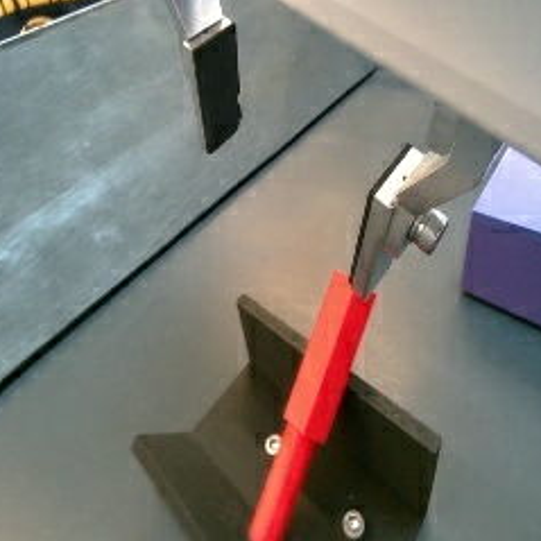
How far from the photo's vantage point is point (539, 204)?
0.686 feet

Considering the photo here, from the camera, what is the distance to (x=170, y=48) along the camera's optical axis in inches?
15.60

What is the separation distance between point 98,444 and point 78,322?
0.11 meters

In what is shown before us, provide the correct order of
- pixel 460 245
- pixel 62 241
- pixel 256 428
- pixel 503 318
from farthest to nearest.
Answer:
1. pixel 62 241
2. pixel 460 245
3. pixel 503 318
4. pixel 256 428

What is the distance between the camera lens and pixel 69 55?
13.68 inches

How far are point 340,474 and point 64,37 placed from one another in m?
0.39

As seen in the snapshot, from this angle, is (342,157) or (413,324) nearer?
(413,324)

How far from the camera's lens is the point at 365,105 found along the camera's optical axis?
467 mm

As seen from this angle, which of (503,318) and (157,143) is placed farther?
(157,143)

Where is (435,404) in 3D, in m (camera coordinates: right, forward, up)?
(0.096, 0.205, -0.058)

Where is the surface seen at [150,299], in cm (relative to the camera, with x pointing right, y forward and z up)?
(-10.4, 30.5, -1.9)

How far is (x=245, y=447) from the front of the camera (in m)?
0.20

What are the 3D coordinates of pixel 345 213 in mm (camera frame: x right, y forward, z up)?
(70, 331, 40)

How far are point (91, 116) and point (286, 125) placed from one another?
0.22 m

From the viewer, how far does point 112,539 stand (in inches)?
7.43

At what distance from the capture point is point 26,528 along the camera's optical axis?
0.659ft

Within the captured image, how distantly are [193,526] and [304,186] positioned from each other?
0.28 metres

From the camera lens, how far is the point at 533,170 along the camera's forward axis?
230mm

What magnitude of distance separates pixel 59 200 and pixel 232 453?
23.5cm

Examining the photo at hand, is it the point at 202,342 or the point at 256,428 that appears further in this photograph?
the point at 202,342

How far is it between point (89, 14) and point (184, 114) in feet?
0.41

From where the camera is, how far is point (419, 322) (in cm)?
24.2

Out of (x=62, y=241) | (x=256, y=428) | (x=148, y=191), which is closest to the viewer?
(x=256, y=428)
